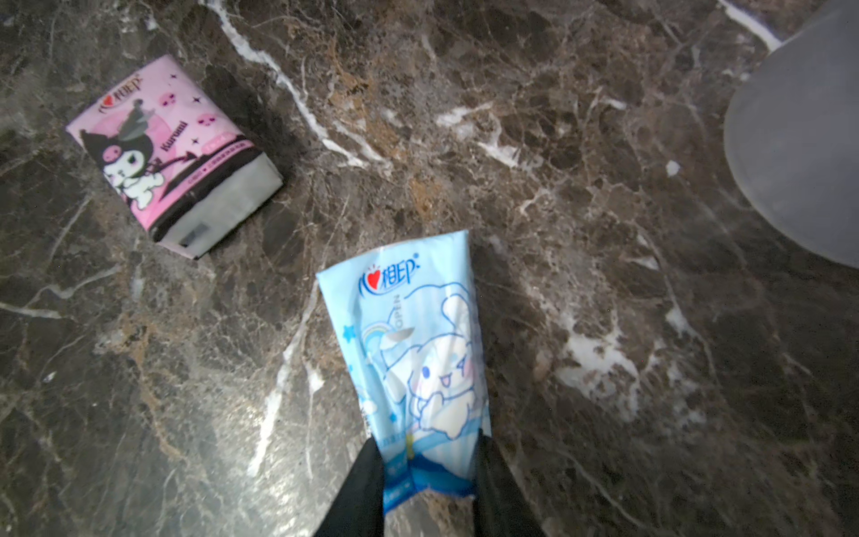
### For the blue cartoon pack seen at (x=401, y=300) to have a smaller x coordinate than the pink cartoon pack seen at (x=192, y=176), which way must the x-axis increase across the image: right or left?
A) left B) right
A

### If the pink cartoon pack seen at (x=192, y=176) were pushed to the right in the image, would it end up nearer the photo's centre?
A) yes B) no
A

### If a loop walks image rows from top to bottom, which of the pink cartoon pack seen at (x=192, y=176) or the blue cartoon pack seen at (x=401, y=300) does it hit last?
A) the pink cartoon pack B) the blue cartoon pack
B

